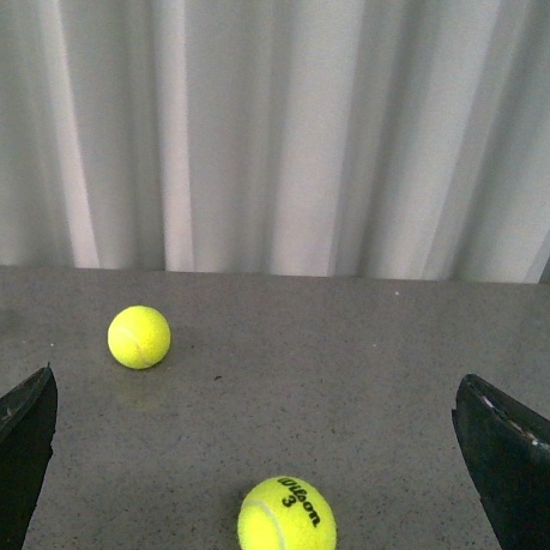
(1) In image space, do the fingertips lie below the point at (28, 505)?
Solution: no
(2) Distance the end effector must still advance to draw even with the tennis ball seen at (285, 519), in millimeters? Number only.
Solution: 115
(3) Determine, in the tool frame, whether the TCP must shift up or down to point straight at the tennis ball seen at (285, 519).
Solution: down
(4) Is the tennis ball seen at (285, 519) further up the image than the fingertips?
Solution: no
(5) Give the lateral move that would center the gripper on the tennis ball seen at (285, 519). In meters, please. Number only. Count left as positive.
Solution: -0.042
